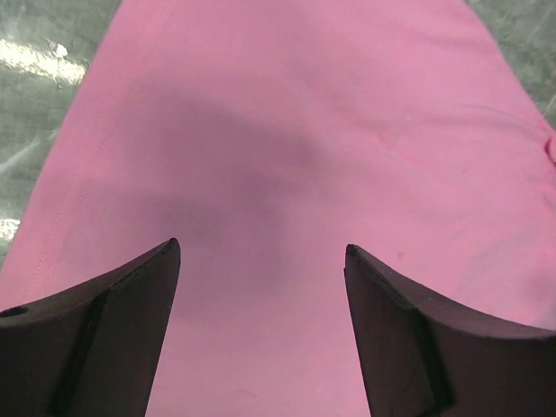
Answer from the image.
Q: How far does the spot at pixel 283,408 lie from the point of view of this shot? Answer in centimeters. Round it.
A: approx. 30 cm
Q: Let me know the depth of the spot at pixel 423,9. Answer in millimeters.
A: approx. 255 mm
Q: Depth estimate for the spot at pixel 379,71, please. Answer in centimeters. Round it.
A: approx. 25 cm
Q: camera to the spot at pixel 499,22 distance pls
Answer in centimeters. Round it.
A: approx. 29 cm
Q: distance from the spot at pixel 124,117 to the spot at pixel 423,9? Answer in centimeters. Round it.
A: approx. 22 cm
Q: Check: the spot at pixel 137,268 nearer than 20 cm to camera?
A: yep
